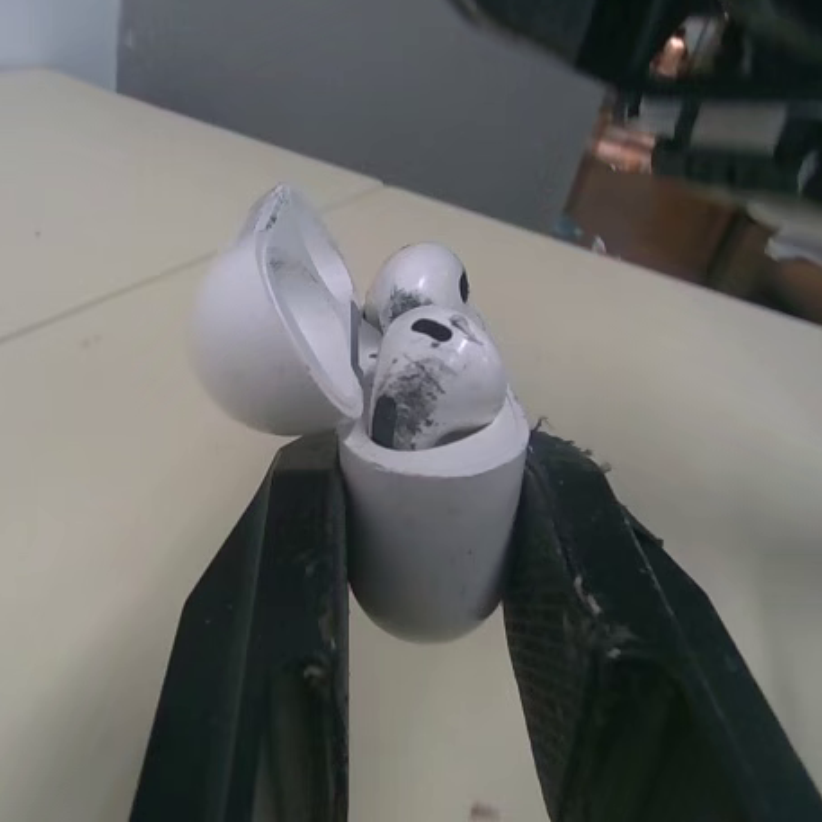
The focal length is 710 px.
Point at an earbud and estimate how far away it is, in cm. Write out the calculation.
Position in the image: (439, 376)
Edge pixels: (375, 377), (504, 377)
Size in pixels = 504 - 375 = 129 px
Physical size ≈ 1.4 cm
Depth = focal length * physical size / size in pixels = 710 * 1.4 / 129 = 7.7 cm
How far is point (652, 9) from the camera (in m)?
0.110
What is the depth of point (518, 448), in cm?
7.2
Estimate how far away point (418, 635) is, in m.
0.080
